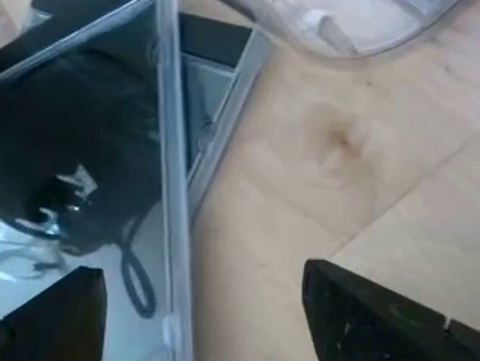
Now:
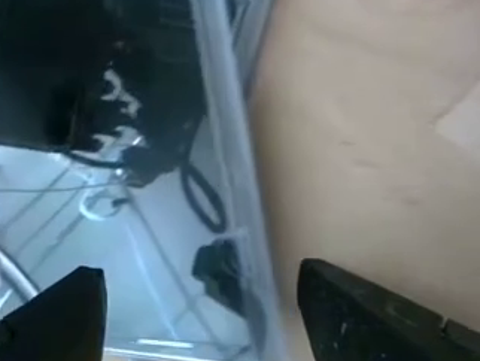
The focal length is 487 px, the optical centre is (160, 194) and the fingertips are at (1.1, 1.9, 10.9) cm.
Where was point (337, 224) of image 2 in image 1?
[250, 327]
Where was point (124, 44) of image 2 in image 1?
[101, 148]
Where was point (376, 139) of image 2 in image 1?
[284, 267]
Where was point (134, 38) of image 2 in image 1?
[109, 144]
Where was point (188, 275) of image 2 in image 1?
[126, 350]
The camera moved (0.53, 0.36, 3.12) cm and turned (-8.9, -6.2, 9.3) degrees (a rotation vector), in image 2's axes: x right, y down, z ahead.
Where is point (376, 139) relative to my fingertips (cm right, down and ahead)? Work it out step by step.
Match in image 1: (284, 267)
Lens distortion: small
With the camera's turn undone = (284, 267) rotated by (8.9, 6.2, -9.3) degrees = (345, 166)
Disparity in x = 345 - 376 = -31 px
Pixels from centre = 345 - 160 = 185 px
Depth = (focal length * move right - pixels from centre * move ahead) / disparity = (487 * 0.53 - 185 * 3.12) / (-31) = (258.11 - 577.2) / (-31) = -319.09 / (-31) = 10.3 cm
Right of the camera = (x - centre x) * depth / focal length = (376 - 160) * 10.3 / 487 = 4.6 cm
Down from the camera = (y - centre y) * depth / focal length = (139 - 194) * 10.3 / 487 = -1.2 cm
From the fingertips = (right, down, depth) - fingertips = (4.6, -1.2, 10.3) - (1.1, 1.9, 10.9) = (3.5, -3.1, -0.6) cm
Would the fingertips close on that exact spot? no
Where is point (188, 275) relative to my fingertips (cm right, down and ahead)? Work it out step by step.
Match in image 1: (126, 350)
Lens distortion: small
With the camera's turn undone = (126, 350) rotated by (8.9, 6.2, -9.3) degrees = (198, 269)
Disparity in x = 198 - 188 = 10 px
Pixels from centre = 198 - 160 = 38 px
Depth = (focal length * move right - pixels from centre * move ahead) / disparity = (487 * 0.53 - 38 * 3.12) / 10 = (258.11 - 118.56) / 10 = 139.55 / 10 = 14.0 cm
Right of the camera = (x - centre x) * depth / focal length = (188 - 160) * 14.0 / 487 = 0.8 cm
Down from the camera = (y - centre y) * depth / focal length = (275 - 194) * 14.0 / 487 = 2.3 cm
From the fingertips = (right, down, depth) - fingertips = (0.8, 2.3, 14.0) - (1.1, 1.9, 10.9) = (-0.3, 0.4, 3.1) cm
Would the fingertips close on that exact spot? no
